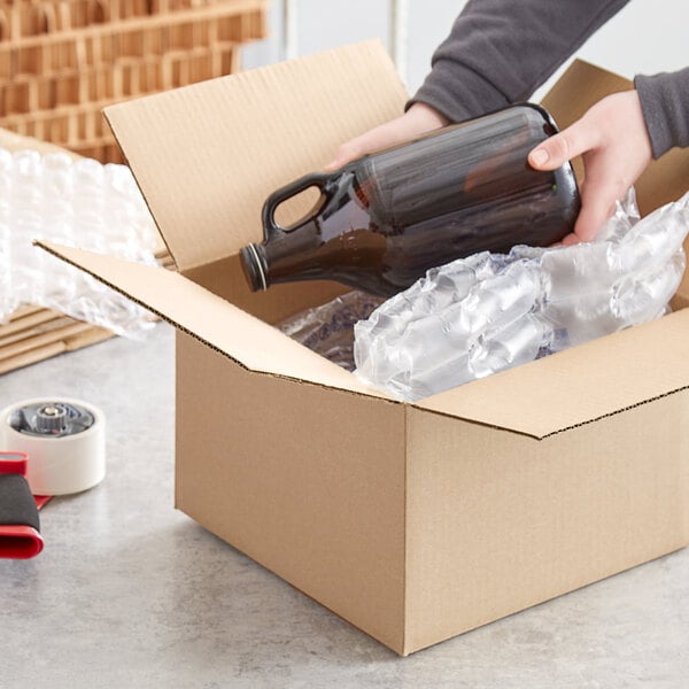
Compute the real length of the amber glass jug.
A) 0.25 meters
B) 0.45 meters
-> A
